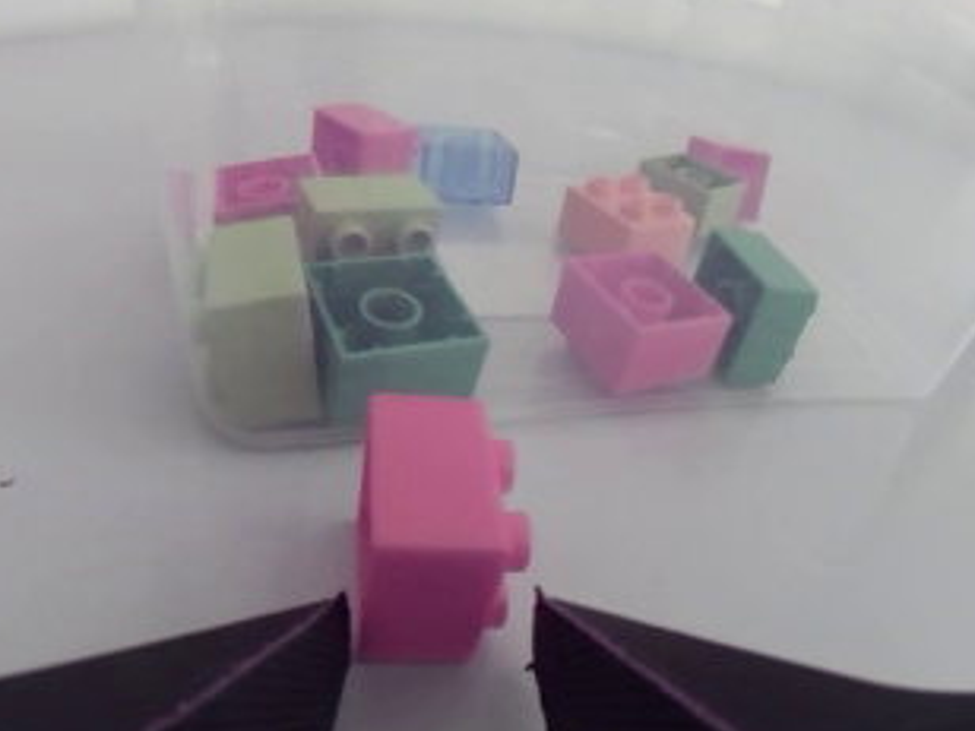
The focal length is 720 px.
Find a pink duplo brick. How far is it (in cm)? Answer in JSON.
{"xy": [444, 539], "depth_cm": 9.2}
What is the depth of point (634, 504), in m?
0.151
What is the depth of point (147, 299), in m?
0.184
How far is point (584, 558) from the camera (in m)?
0.138
